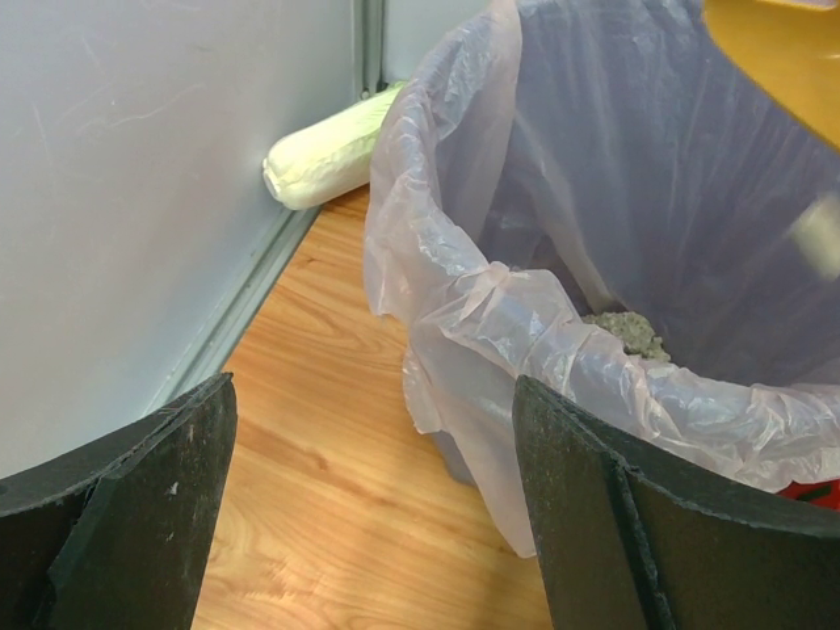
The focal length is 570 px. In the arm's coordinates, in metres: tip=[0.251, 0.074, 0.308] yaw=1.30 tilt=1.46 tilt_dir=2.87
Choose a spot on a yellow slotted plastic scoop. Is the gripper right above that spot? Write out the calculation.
Yellow slotted plastic scoop: at (826, 58)
Spot straight below the gripper: (375, 575)
Gap right in the image ≈ 0.136 m
Gap up in the image ≈ 0.095 m
Image right, in the arm's axes = (cos(yaw), sin(yaw)) = (cos(1.30), sin(1.30)) = (0.267, 0.964)
Image up, in the arm's axes = (-sin(yaw), cos(yaw)) = (-0.964, 0.267)
Move = gap right * image right + gap up * image up = 0.136 * (0.267, 0.964) + 0.095 * (-0.964, 0.267) = (-0.055, 0.156) m
New position = tip + move = (0.251, 0.074) + (-0.055, 0.156) = (0.196, 0.230) m
Distance to move = sqrt((-0.055)^2 + 0.156^2) = 0.165 m
Lined up (within 0.02 m)? 0.165 >= 0.02, so no
